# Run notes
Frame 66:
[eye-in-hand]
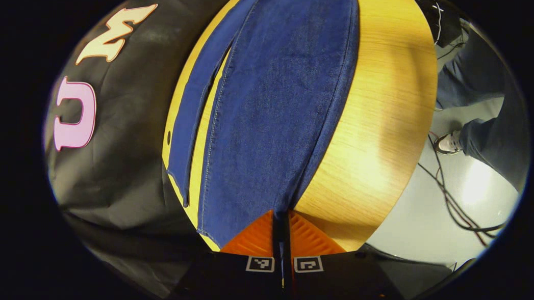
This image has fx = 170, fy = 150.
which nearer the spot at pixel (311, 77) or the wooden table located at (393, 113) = wooden table located at (393, 113)
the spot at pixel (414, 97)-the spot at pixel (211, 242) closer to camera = spot at pixel (414, 97)
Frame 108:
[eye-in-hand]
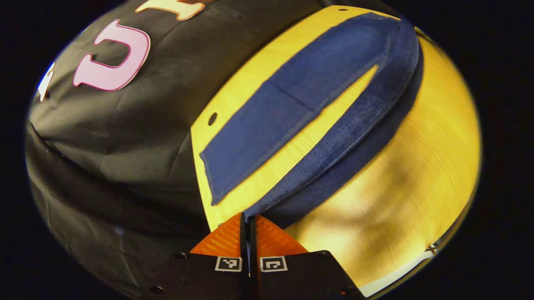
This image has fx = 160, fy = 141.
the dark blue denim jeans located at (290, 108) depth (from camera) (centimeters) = 31.0
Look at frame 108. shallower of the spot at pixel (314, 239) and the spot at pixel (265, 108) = spot at pixel (314, 239)
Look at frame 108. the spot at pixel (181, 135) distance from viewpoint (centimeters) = 63.7
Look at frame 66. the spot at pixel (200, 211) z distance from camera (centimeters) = 29.8
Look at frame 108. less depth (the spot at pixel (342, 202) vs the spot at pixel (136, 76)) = spot at pixel (342, 202)
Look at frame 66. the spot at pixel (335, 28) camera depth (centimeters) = 10.8
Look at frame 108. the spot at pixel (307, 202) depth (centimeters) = 18.8
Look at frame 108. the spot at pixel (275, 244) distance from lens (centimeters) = 8.7
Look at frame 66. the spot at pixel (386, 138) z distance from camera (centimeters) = 9.3
